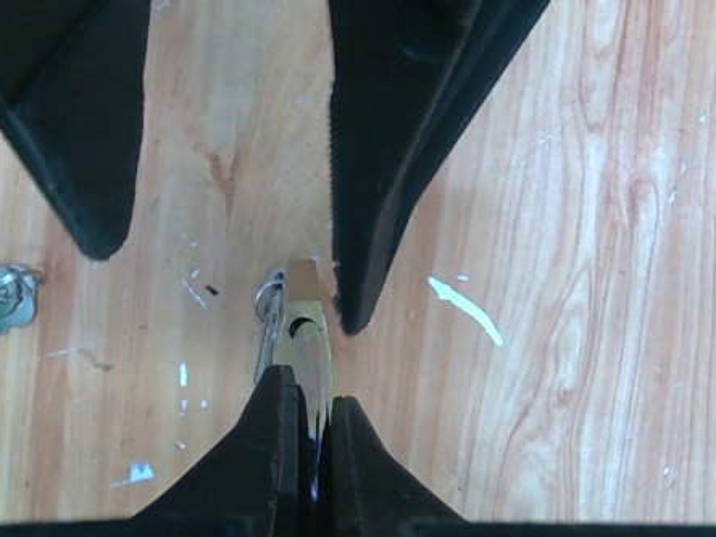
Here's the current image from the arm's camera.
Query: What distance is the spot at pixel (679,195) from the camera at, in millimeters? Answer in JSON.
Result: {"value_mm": 238}
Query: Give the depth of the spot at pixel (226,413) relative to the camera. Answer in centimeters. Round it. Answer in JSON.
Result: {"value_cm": 25}
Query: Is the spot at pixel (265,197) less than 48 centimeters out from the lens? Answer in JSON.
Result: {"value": true}
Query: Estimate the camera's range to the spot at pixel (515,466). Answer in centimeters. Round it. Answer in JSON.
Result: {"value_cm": 24}
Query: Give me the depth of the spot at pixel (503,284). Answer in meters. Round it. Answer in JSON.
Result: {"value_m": 0.24}
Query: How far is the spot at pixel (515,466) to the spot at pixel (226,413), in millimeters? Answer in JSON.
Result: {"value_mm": 105}
